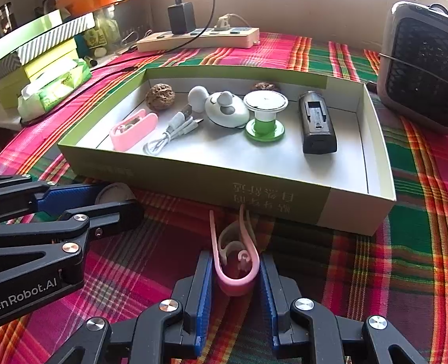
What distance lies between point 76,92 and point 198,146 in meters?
0.305

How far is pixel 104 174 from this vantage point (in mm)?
173

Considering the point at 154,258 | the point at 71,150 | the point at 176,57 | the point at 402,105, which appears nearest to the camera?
the point at 154,258

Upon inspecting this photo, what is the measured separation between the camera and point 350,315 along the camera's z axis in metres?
0.099

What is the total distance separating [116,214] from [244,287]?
8.0 cm

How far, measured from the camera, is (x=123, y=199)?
0.145m

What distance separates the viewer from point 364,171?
16.1 cm

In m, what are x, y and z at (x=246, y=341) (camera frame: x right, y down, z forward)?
(0.010, 0.076, 0.099)

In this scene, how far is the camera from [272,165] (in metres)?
0.174

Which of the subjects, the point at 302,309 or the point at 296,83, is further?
the point at 296,83

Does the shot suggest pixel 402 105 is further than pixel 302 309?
Yes

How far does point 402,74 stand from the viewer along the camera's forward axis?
0.599 ft

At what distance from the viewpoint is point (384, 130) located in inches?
7.80

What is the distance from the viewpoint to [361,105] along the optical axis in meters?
0.194

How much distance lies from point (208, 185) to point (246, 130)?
8.4 centimetres

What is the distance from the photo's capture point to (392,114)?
216 millimetres

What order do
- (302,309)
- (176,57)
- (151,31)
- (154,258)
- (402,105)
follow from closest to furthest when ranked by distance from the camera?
1. (302,309)
2. (154,258)
3. (402,105)
4. (176,57)
5. (151,31)

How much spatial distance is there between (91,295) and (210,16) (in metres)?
0.654

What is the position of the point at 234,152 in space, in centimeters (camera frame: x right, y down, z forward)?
(0.8, -2.3, 18.8)

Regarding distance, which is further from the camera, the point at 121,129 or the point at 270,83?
the point at 270,83

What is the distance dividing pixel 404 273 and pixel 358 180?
7.3 centimetres

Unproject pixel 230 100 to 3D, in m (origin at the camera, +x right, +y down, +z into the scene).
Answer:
(0.005, -0.070, 0.200)

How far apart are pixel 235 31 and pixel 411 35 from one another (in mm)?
303
